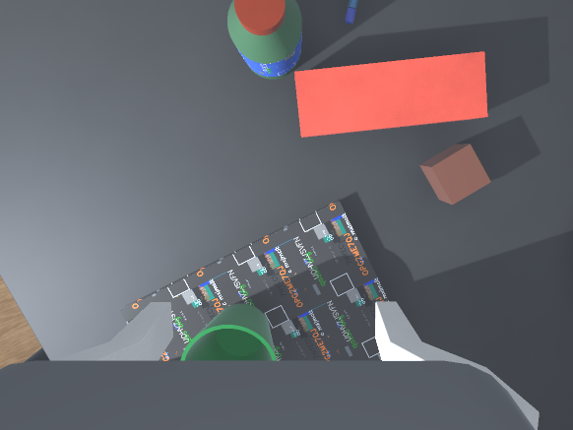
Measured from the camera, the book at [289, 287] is 41.5 centimeters away.
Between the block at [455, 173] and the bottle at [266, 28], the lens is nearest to the bottle.
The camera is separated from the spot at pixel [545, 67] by 39.2 centimeters.
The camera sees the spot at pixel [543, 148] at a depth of 40.3 centimeters.
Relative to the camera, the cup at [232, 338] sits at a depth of 42.0 centimeters.
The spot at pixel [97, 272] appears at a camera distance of 43.2 centimeters.
